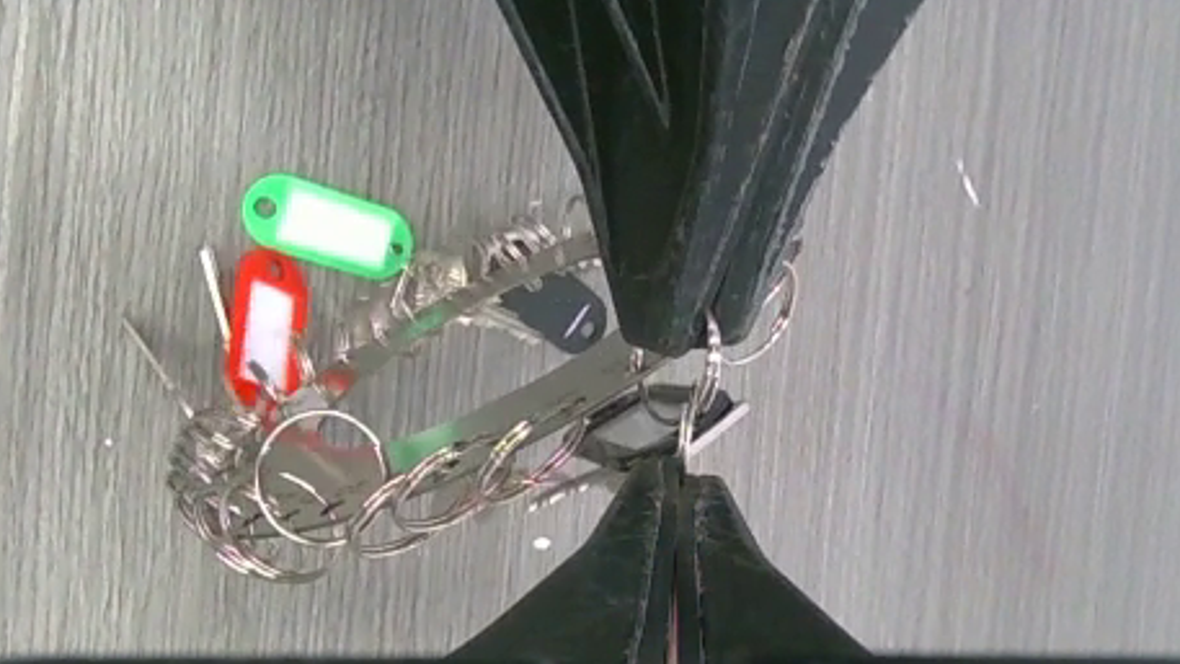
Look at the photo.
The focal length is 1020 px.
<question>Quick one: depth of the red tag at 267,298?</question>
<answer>around 285 millimetres</answer>
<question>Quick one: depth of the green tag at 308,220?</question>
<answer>around 288 millimetres</answer>
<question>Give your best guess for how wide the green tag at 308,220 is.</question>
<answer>around 22 millimetres</answer>
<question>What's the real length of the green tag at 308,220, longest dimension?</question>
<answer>around 49 millimetres</answer>
